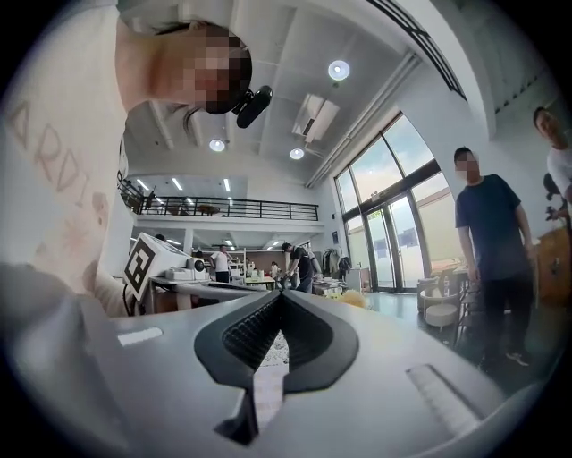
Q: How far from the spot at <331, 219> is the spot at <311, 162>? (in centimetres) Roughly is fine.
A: 283
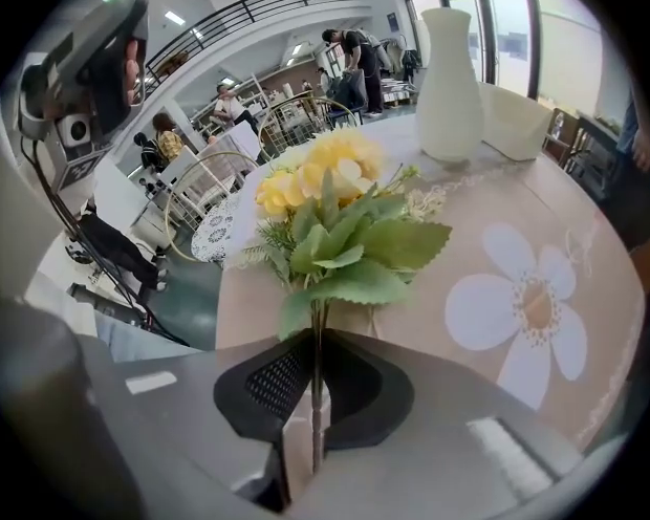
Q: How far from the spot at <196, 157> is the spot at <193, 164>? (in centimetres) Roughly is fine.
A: 5
